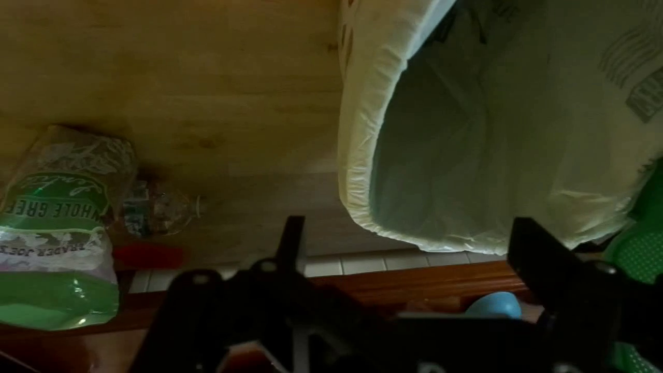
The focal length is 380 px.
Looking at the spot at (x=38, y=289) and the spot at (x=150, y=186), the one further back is the spot at (x=150, y=186).
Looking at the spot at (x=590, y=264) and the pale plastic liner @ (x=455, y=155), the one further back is the pale plastic liner @ (x=455, y=155).
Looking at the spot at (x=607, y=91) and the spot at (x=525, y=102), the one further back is the spot at (x=525, y=102).
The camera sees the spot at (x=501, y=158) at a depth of 307 millimetres.
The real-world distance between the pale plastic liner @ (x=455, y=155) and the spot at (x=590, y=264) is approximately 203 millimetres.
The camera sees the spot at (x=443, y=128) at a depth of 327 millimetres.
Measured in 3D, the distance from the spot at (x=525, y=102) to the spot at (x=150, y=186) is 399 millimetres.
